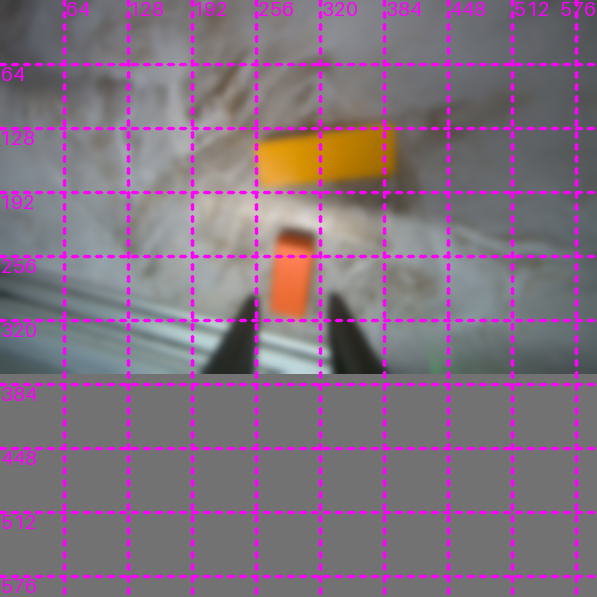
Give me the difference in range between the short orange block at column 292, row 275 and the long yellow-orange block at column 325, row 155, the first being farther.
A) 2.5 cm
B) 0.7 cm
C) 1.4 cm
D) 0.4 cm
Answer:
A)
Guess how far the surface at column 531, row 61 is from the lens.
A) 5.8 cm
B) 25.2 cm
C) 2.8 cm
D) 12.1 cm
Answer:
D)
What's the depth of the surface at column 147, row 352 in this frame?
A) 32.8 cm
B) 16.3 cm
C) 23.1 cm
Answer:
C)
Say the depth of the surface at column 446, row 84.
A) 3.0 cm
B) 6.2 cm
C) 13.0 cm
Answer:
C)
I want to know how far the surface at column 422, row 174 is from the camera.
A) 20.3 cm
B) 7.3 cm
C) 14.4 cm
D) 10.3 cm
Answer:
C)
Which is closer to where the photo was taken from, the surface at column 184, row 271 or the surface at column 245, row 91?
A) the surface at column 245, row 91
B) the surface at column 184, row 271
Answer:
A)
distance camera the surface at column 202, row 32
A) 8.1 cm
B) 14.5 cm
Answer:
B)
